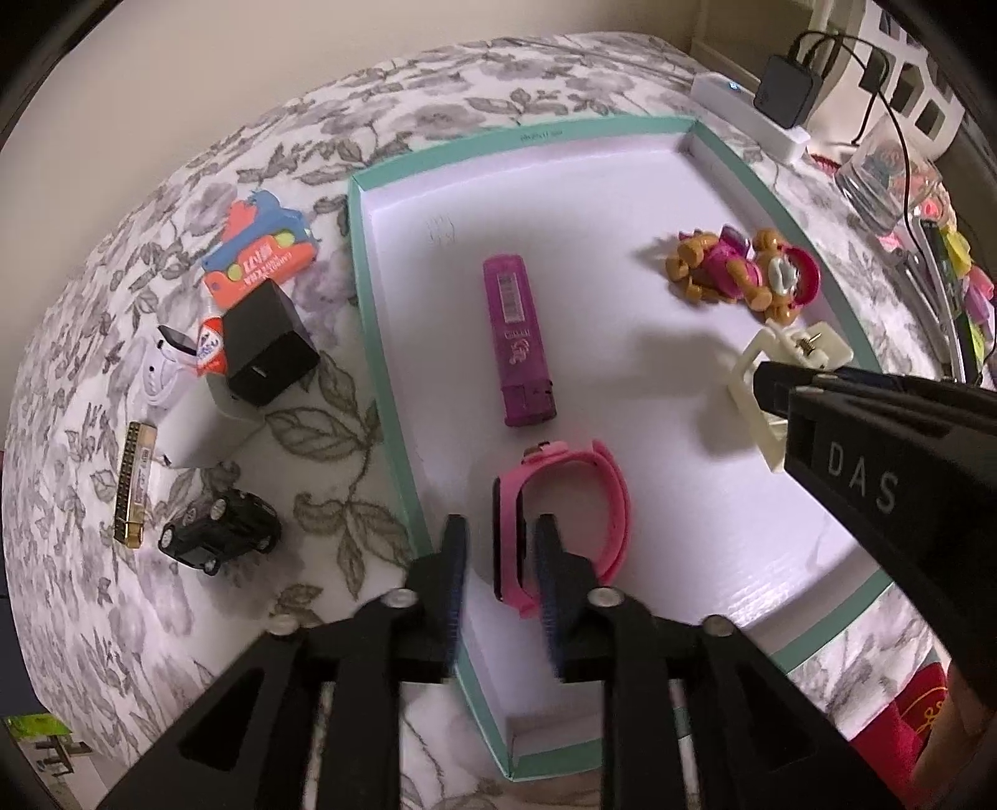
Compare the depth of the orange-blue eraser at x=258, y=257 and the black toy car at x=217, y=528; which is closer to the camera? The black toy car, by the look of it.
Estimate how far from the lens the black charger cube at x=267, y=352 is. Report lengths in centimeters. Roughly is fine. Roughly 15 centimeters from the viewpoint.
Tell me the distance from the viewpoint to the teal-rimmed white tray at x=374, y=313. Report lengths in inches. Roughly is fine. Around 6 inches.
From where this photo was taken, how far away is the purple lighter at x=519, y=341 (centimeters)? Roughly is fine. The purple lighter at x=519, y=341 sits about 15 centimeters away.
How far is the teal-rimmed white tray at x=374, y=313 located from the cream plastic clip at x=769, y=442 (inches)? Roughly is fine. Just about 7 inches.
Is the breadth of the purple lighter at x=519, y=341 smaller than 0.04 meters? yes
